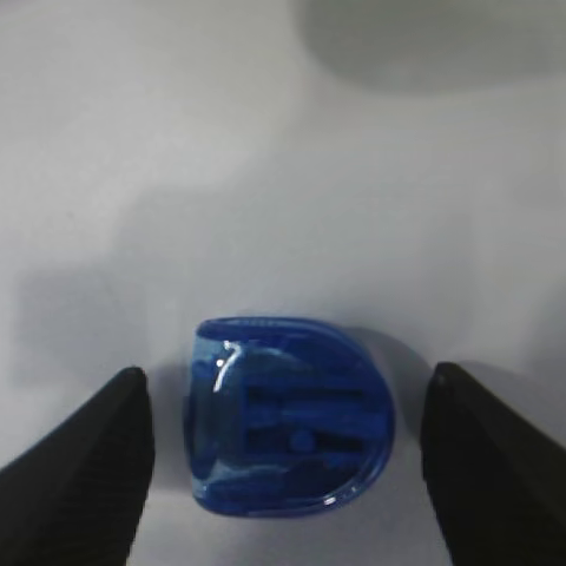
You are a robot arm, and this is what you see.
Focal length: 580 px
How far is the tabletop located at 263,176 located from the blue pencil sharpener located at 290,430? 0.054 metres
